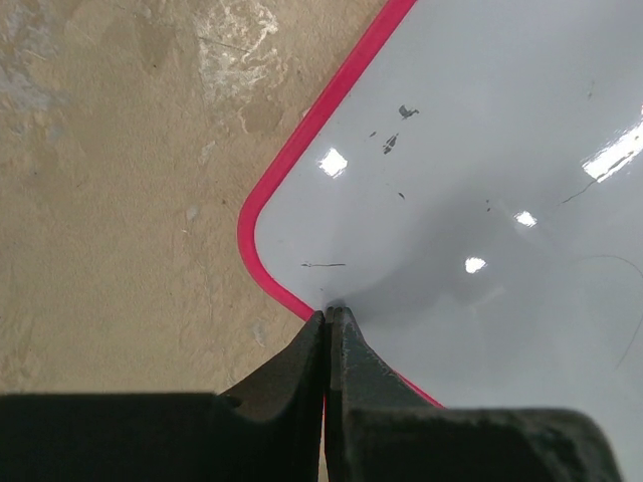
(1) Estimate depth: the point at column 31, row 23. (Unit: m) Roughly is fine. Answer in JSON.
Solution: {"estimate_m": 0.14}
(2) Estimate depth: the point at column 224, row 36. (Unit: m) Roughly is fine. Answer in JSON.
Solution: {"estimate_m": 0.13}
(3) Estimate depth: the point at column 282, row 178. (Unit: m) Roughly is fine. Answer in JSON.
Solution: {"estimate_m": 0.14}
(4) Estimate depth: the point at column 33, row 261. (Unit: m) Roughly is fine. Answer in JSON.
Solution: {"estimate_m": 0.18}
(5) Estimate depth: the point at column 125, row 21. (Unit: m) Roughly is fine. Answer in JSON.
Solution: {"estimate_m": 0.13}
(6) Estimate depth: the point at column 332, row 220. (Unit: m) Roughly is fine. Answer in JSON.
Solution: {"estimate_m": 0.14}
